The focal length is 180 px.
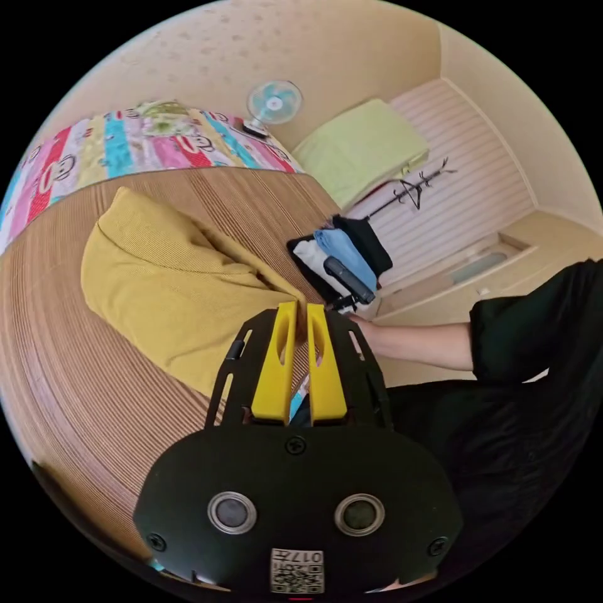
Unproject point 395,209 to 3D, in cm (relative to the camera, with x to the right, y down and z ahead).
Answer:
(115.4, -126.3, 187.1)

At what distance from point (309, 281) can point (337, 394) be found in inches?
22.34

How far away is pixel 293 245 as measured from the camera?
1.949 feet

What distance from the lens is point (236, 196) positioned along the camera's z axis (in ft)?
1.75

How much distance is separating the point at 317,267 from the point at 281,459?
0.59 m

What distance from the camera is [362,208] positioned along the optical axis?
1973mm

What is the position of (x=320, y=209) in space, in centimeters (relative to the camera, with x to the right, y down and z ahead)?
(8.6, -57.0, 92.2)

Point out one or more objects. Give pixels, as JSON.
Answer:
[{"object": "patterned sheet", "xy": [125, 147]}, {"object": "fan", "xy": [273, 100]}, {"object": "yellow long sleeve", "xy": [169, 295]}]

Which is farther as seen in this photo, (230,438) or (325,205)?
(325,205)

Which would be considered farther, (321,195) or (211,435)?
(321,195)

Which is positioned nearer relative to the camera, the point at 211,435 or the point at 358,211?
the point at 211,435

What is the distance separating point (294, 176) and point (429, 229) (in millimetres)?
1947

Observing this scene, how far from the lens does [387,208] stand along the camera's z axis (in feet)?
6.24

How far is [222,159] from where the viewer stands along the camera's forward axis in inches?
21.78

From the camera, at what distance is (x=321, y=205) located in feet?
3.13

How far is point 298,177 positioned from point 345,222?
0.50 metres

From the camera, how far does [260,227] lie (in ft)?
1.83

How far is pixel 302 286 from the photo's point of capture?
23.22 inches
